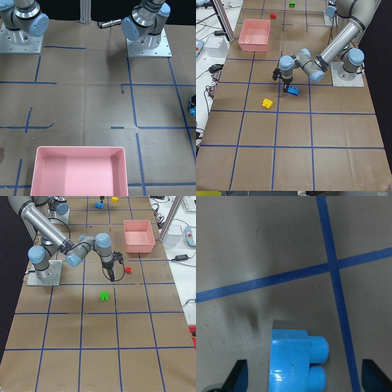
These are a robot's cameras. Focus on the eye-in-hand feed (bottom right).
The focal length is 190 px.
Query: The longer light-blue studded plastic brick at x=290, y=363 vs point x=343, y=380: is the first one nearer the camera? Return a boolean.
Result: True
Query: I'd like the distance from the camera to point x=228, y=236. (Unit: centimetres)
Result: Somewhere near 17.5 centimetres.
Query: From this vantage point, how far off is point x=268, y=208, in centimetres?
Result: Looks like 17.5 centimetres.
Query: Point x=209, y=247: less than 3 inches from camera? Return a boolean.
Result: False
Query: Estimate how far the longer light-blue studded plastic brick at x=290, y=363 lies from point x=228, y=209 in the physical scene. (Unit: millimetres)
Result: About 150 millimetres apart.
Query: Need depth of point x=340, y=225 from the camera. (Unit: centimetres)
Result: Maybe 18.4 centimetres.
